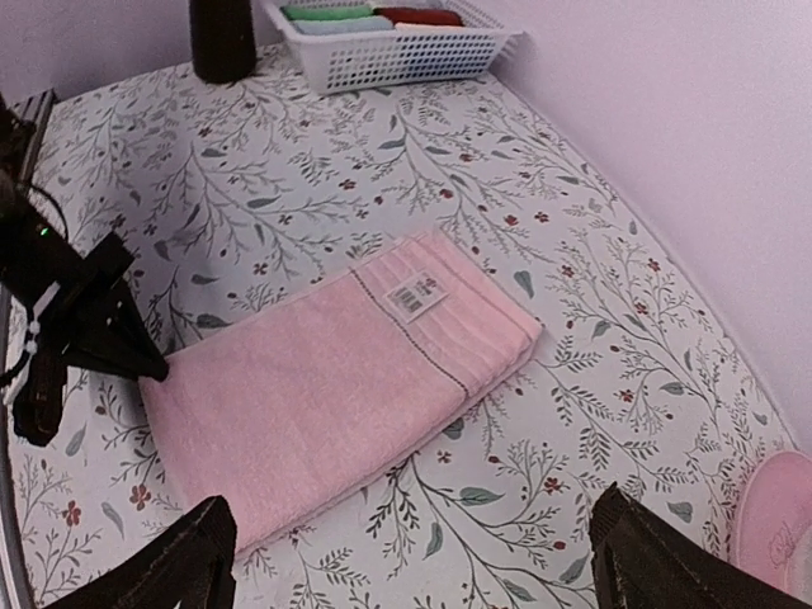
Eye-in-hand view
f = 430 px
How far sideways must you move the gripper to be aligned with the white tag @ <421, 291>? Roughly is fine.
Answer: Right by 12 millimetres
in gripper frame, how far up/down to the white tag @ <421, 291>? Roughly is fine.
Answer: Down by 63 millimetres
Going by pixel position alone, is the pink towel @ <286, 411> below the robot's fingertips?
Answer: No
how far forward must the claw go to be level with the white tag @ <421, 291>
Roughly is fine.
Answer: 278 millimetres
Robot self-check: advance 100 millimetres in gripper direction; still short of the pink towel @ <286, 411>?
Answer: Yes
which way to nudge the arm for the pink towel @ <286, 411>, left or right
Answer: Left
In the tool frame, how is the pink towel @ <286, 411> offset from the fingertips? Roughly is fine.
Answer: Left by 86 millimetres, down by 106 millimetres, forward by 167 millimetres
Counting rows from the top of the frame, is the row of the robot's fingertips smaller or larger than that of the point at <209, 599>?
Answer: Smaller
